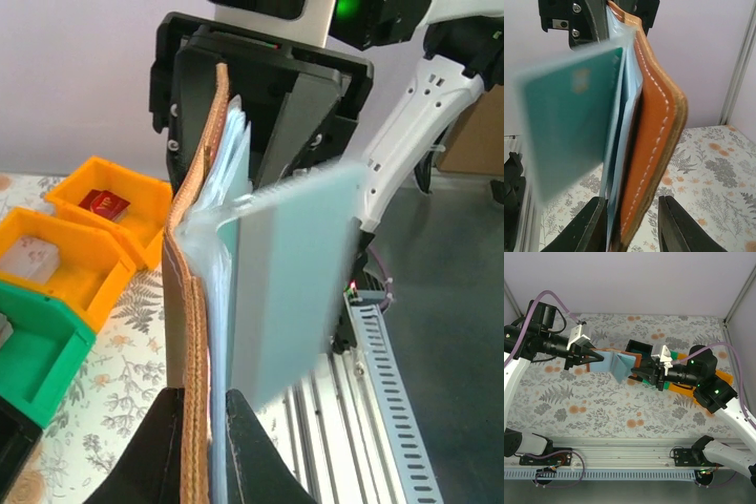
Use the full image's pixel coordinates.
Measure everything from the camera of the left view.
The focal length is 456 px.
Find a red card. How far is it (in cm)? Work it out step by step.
Location: (104, 202)
Edges: (86, 195), (123, 212)
Span in the image = √((123 − 86)² + (212 − 195)²) = 41 px
Physical span ≈ 6.4 cm
Depth = focal length × physical span ÷ span in the image = 456 × 6.4 ÷ 41 = 71.2 cm
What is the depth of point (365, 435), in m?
0.51
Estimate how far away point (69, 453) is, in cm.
47.7
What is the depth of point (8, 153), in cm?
84.6
